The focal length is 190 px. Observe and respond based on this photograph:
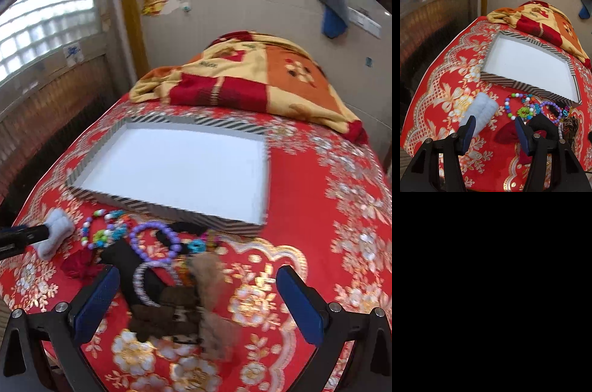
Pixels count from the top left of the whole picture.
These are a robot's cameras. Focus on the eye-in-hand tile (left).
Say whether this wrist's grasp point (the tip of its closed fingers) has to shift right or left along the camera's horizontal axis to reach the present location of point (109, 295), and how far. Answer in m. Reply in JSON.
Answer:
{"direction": "left", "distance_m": 0.050}

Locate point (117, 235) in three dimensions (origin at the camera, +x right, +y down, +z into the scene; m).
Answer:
(-0.103, 0.051, 0.226)

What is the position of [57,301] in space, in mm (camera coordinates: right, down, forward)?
(-207, 148, 184)

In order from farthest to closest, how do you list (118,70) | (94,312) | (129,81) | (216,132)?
(129,81)
(118,70)
(216,132)
(94,312)

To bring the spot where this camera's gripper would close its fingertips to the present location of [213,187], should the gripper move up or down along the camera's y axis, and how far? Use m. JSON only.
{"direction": "up", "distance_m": 0.062}

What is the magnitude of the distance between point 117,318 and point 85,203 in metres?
0.207

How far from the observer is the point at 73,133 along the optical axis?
54.2cm

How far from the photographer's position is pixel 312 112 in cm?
39.2

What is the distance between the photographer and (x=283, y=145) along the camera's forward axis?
35.5 cm

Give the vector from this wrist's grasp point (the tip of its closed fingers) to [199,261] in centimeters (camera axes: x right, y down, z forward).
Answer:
(0.3, 1.2, 4.0)

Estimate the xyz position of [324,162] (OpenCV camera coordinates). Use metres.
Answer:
(0.273, -0.080, 0.325)

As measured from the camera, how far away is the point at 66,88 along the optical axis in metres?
0.444

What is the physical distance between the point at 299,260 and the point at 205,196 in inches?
6.49

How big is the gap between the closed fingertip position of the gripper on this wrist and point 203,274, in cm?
4.3

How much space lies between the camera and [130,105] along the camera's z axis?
53.3 cm

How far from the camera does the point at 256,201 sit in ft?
0.878

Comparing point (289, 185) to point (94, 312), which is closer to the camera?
point (94, 312)

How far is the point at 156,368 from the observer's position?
0.450 feet

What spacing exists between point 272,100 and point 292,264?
401mm

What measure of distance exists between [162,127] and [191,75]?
9.50 inches

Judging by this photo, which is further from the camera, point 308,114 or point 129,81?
point 129,81

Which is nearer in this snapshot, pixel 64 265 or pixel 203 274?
pixel 203 274

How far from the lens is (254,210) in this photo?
0.847ft

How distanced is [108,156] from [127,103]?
12.13 inches

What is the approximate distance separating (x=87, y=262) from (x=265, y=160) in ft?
1.016

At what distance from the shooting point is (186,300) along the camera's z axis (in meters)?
0.160

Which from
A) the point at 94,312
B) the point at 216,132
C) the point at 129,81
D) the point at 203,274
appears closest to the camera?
the point at 94,312
